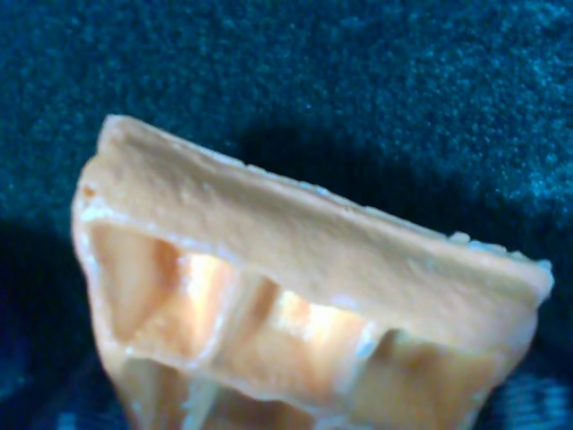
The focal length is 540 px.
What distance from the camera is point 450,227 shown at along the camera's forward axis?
136mm

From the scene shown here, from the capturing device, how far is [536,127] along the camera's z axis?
132 mm

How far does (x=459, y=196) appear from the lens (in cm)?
13.5

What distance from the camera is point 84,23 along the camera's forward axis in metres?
0.127

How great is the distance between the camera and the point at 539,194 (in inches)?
5.31

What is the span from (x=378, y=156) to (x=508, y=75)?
0.115ft

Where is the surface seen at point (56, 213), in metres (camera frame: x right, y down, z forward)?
(-0.057, -0.001, 0.136)

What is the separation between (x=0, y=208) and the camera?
0.136 metres

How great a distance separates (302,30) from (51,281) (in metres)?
0.088

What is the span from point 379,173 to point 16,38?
3.57 inches

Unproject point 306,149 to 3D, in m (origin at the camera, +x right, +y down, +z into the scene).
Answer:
(0.004, -0.016, 0.132)

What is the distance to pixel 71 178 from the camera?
0.441 feet

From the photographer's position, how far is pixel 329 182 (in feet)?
0.439

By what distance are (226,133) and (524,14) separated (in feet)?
0.242

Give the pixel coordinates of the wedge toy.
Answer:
(305, 295)
